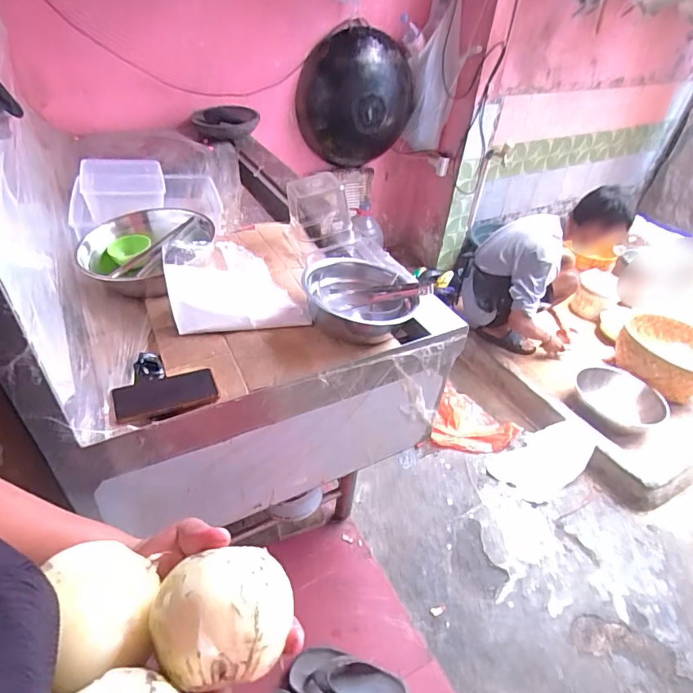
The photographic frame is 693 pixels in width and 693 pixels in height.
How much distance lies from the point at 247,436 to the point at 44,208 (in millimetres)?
729

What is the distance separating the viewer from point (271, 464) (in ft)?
3.110

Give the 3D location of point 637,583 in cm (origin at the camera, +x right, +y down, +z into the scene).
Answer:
(89.9, 73.3, 143.0)

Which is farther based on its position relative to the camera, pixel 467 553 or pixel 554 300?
pixel 554 300

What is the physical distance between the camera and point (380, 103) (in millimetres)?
1950

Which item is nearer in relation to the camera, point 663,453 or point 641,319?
point 663,453

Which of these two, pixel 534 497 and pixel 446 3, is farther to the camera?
pixel 446 3

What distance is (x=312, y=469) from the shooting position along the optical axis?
102.2 cm

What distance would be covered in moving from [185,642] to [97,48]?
1862 millimetres

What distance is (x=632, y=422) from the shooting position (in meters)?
1.767

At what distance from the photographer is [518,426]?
1.792 metres

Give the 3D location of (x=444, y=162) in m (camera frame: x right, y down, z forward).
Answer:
(0.472, -0.884, 2.222)

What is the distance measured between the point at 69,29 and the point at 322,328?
1.326 metres

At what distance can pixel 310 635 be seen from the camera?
1.154m

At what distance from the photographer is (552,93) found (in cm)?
227.2

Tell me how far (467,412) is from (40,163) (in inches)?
67.47

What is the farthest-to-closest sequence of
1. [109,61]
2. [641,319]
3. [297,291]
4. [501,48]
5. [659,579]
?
1. [641,319]
2. [501,48]
3. [109,61]
4. [659,579]
5. [297,291]

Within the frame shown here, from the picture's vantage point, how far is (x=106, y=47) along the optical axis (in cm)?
153.3

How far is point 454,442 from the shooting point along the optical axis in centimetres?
175.0

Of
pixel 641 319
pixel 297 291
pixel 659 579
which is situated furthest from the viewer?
pixel 641 319

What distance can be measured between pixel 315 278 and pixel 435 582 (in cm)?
97.5

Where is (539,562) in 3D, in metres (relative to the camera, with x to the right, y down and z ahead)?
(0.602, 0.673, 1.442)

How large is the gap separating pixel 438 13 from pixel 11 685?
7.640ft
